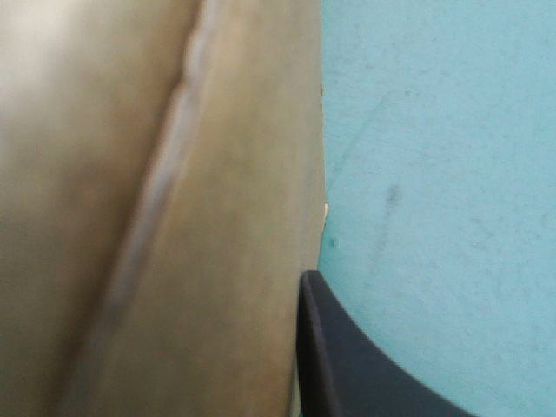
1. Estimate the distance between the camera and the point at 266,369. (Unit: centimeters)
Approximately 8 cm.
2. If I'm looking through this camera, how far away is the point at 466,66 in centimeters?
23 cm from the camera.
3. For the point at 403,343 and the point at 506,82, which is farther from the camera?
The point at 506,82 is further.
